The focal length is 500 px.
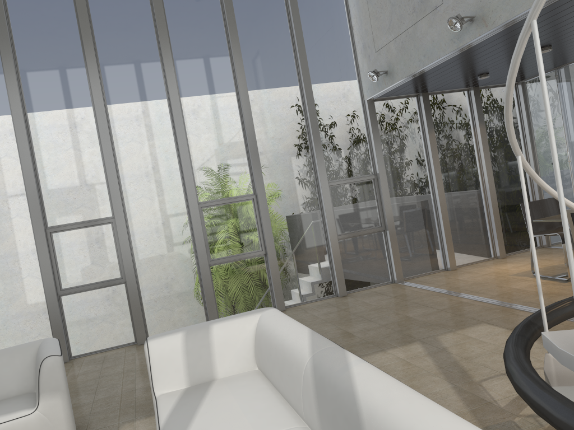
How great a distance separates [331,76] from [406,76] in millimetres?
1344

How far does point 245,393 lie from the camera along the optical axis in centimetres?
287

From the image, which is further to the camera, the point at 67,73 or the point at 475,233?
the point at 475,233

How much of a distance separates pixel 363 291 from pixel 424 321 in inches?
78.1

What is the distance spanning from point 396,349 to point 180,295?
10.2 ft

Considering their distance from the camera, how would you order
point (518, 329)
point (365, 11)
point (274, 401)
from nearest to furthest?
point (518, 329) → point (274, 401) → point (365, 11)

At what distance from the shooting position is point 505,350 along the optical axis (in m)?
2.06

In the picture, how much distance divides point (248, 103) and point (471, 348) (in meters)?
4.16

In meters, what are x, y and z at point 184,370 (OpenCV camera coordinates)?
(-0.67, 1.01, 3.22)

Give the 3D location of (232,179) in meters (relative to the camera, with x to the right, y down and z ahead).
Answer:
(-0.72, -0.48, 6.66)

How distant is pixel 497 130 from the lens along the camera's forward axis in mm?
7910

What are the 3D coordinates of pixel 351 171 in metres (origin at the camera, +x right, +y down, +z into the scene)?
(0.92, -0.63, 7.16)

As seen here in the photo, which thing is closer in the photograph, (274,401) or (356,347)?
(274,401)

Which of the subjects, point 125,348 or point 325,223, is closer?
point 125,348

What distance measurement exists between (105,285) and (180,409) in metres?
3.70

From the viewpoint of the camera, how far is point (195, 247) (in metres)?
6.45

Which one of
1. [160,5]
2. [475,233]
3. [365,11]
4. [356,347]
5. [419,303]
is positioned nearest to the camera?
[356,347]

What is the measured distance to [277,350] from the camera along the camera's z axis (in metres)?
2.81

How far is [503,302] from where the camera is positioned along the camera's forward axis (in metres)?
5.26

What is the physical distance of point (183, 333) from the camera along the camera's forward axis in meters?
3.32

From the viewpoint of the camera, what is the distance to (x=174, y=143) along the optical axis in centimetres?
645

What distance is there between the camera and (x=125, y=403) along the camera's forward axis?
418 centimetres

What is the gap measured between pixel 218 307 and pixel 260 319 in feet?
10.9
